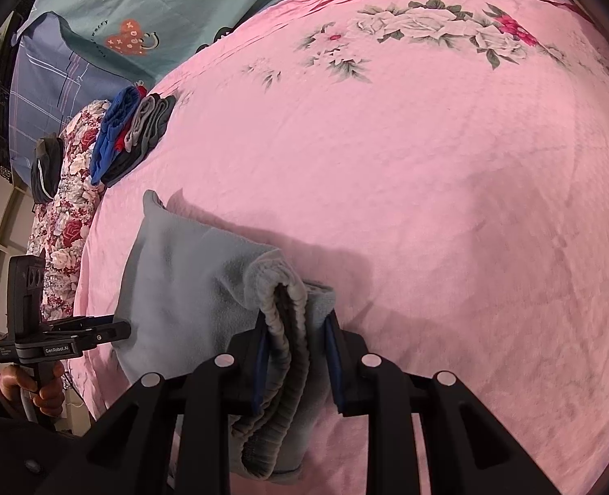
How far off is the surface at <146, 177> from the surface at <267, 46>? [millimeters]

Somewhere around 302 mm.

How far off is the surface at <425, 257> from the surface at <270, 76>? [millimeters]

Somewhere around 289 mm.

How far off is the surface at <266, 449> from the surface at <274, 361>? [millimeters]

Somewhere around 54 mm.

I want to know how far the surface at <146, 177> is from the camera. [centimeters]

It's roughly 36.1 cm from the lens.

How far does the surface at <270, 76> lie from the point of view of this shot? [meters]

0.266 m, roughly.

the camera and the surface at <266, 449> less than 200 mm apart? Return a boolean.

True

